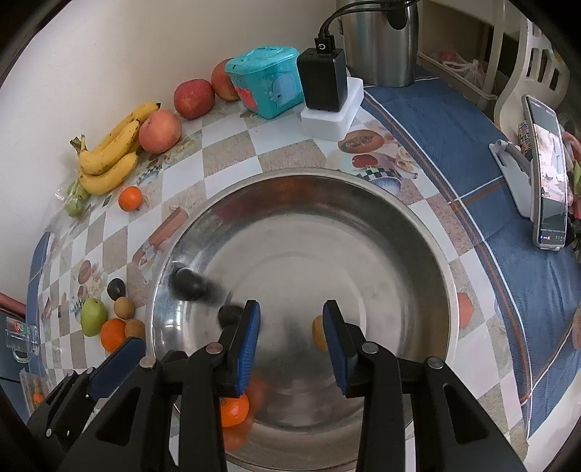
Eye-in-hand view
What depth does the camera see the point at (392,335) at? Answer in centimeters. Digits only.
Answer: 14.3
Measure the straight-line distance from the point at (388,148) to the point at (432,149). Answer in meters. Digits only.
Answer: 0.056
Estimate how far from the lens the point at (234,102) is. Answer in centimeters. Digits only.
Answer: 30.8
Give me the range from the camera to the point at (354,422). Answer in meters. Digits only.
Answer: 0.121
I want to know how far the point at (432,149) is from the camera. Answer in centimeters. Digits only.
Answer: 19.4
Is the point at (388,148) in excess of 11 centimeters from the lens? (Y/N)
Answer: Y
